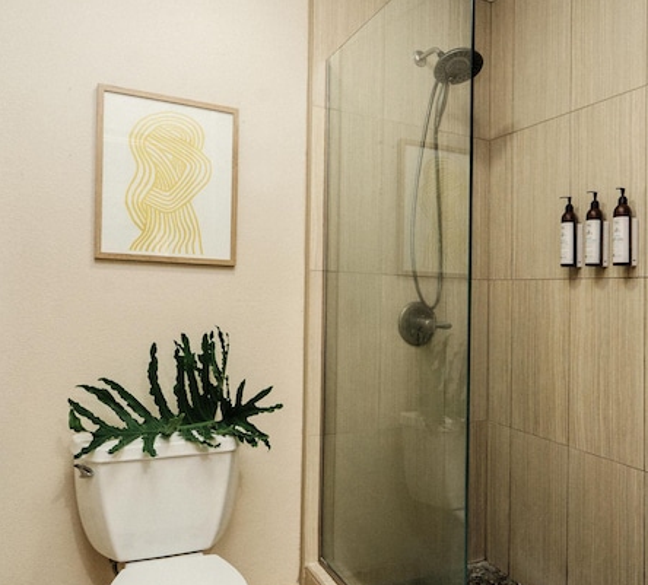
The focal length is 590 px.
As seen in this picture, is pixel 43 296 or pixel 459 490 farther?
pixel 43 296

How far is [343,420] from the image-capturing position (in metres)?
2.07

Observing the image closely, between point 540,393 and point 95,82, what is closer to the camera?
point 95,82

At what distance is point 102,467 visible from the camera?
5.59 ft

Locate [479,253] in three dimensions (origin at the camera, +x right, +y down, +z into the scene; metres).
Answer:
(0.71, -0.18, 2.64)

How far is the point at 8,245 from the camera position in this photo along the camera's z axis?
1809 mm

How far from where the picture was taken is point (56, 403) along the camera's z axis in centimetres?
187

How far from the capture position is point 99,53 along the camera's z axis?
192cm

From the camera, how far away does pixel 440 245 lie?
4.86 ft

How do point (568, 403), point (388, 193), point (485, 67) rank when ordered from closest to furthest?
1. point (388, 193)
2. point (568, 403)
3. point (485, 67)

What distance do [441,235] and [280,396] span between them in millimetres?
979

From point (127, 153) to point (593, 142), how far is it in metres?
1.62

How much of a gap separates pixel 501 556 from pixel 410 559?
111 centimetres

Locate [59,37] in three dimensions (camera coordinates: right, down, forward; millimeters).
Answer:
(-817, -790, 1867)

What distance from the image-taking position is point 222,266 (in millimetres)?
2069

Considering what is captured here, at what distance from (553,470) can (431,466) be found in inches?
37.2

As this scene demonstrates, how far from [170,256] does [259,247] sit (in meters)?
0.32

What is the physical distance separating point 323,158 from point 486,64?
3.25 feet

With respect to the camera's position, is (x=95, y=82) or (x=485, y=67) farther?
(x=485, y=67)

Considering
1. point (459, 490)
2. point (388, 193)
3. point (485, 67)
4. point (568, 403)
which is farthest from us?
point (485, 67)

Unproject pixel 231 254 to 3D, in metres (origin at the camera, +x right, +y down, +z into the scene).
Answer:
(-0.32, -0.13, 2.07)

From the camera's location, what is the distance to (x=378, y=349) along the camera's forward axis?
1.83 m

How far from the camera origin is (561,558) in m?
2.18
